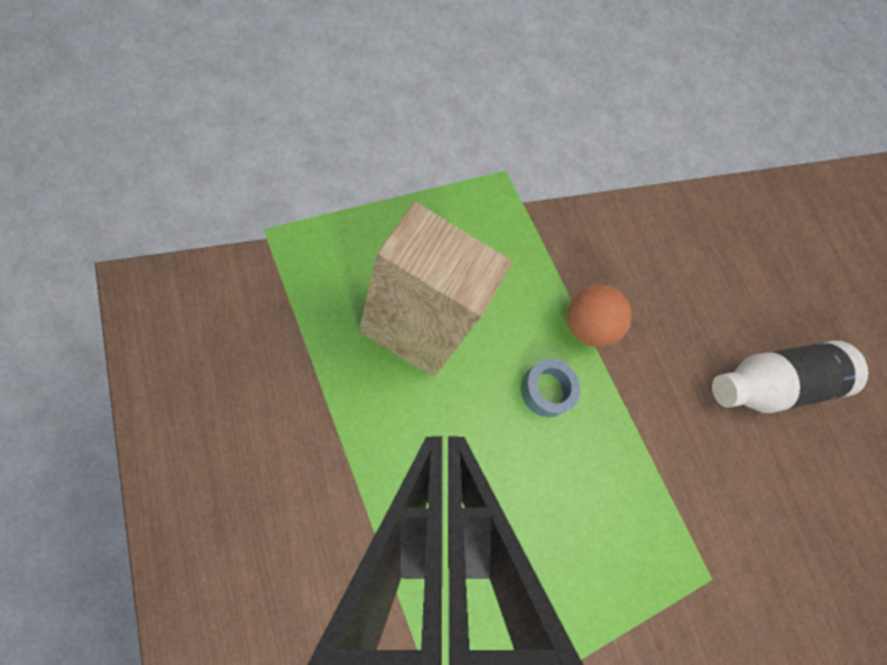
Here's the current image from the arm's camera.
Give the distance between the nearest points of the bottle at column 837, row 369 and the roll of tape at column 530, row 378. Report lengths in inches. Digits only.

5.4

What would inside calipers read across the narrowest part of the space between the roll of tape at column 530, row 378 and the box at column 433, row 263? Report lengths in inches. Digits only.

2.7

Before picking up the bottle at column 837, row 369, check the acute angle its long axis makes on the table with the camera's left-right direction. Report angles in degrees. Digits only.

13

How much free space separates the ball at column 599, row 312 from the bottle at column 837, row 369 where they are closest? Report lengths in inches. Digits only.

3.9

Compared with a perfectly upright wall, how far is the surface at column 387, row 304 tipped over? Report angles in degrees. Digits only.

0

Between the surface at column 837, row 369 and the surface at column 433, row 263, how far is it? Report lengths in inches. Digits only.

16.1

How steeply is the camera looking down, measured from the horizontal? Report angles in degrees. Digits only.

66

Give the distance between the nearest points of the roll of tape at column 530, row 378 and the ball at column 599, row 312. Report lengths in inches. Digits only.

1.0

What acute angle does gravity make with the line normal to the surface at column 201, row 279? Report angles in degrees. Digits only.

0

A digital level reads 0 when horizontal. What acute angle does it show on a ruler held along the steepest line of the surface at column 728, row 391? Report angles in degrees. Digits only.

89

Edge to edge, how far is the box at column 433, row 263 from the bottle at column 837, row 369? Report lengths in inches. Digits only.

9.5

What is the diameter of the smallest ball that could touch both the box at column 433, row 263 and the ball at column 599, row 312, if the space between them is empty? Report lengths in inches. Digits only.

3.8

